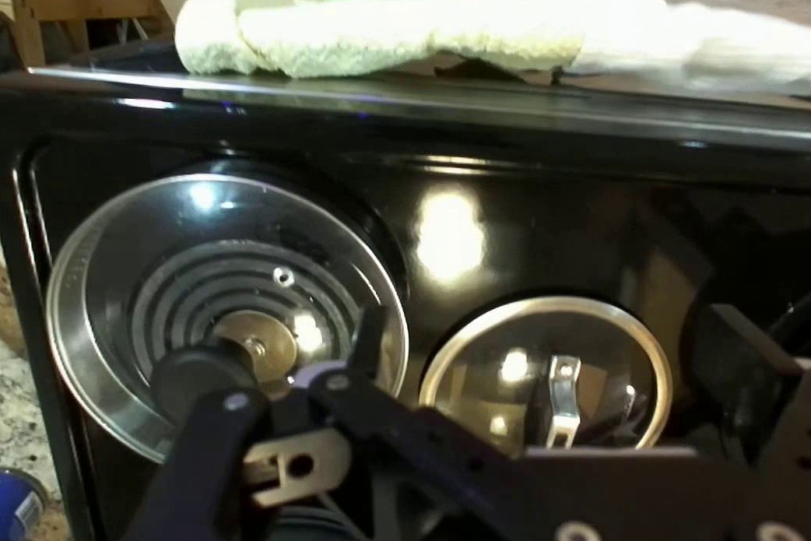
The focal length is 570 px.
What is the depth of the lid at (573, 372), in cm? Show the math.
Physical size ≈ 16.6 cm
Edges: (424, 378), (668, 369)
Size in pixels = √((668 − 424)² + (378 − 369)²) = 244 px
Distance = focal length × physical size / size in pixels = 570 × 16.6 / 244 = 38.8 cm
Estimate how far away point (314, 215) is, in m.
0.321
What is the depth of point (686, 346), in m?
0.400
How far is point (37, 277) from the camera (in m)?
0.342
